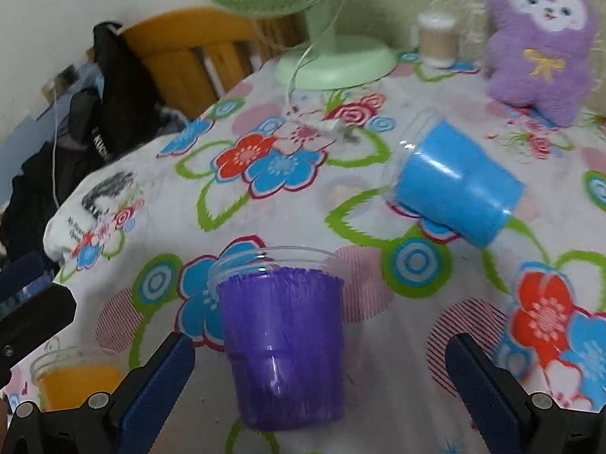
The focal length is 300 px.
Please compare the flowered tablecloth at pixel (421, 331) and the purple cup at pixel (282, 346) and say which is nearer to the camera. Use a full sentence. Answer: Comparing the flowered tablecloth with the purple cup at pixel (282, 346), the nearer to the camera is the purple cup.
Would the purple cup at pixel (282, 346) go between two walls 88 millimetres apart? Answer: Yes
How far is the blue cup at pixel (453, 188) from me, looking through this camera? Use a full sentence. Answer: The depth of the blue cup at pixel (453, 188) is 164 millimetres.
